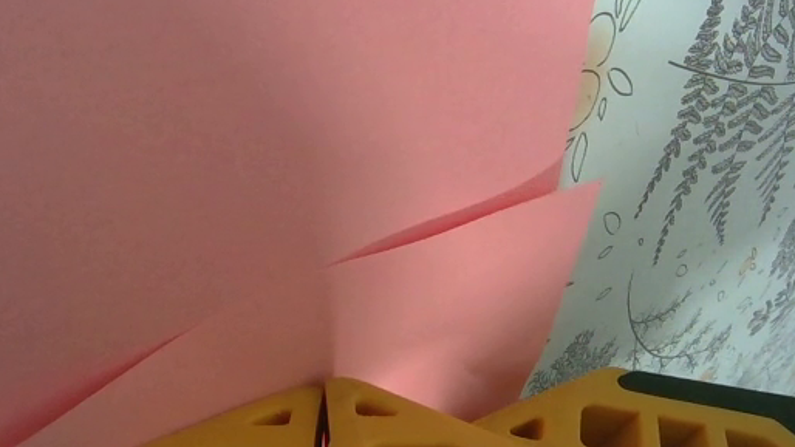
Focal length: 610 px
how far do I still have to push forward to be even with the pink paper near (441, 319)
[cm]
1.3 cm.

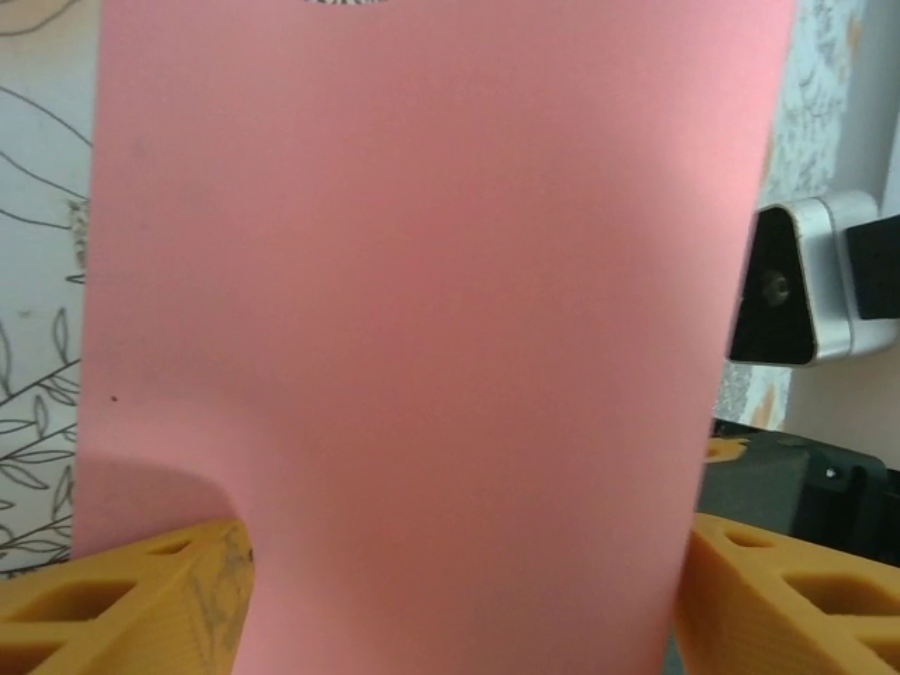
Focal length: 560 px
how far do I still have to push forward to be even with the pink paper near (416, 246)
[cm]
1.0 cm.

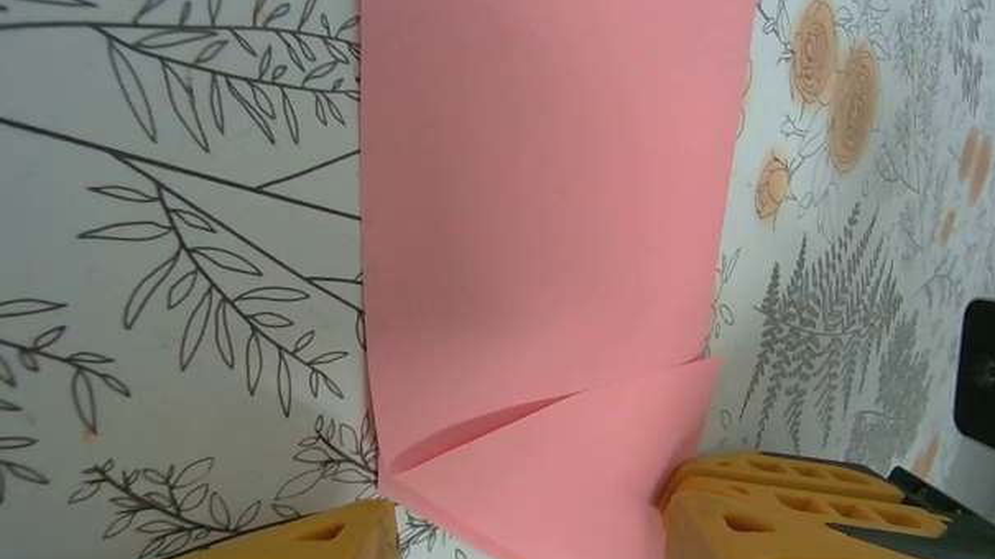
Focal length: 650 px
how far do I still have to push forward to be even with the paper near (556, 35)
[cm]
4.6 cm.

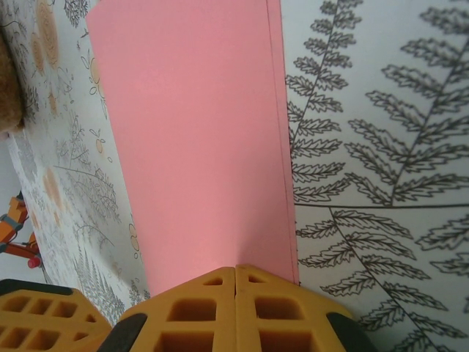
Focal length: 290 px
how far do I still have to push forward to be even with the pink paper near (187, 66)
[cm]
2.4 cm.

